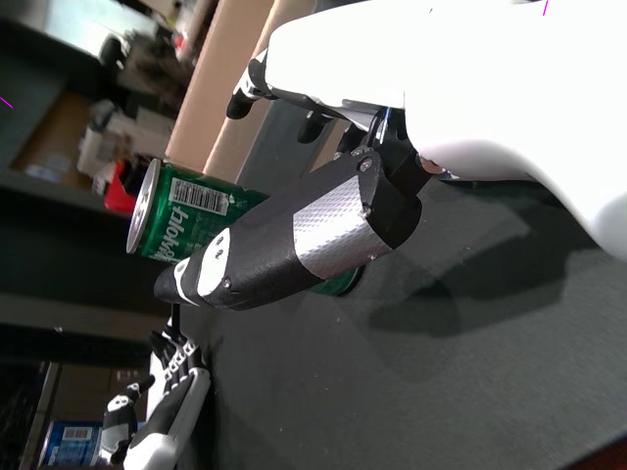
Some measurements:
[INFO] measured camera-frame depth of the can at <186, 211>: 18.9 centimeters
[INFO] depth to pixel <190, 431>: 36.3 centimeters
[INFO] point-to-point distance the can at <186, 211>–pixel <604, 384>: 17.8 centimeters
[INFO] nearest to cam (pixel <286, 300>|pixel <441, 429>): pixel <441, 429>
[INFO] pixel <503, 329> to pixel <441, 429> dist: 5.2 centimeters
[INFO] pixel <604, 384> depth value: 12.1 centimeters
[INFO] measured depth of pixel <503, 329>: 15.4 centimeters
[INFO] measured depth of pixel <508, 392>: 14.6 centimeters
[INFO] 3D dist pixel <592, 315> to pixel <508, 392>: 4.2 centimeters
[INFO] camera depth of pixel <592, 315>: 12.9 centimeters
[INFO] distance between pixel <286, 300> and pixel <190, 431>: 17.1 centimeters
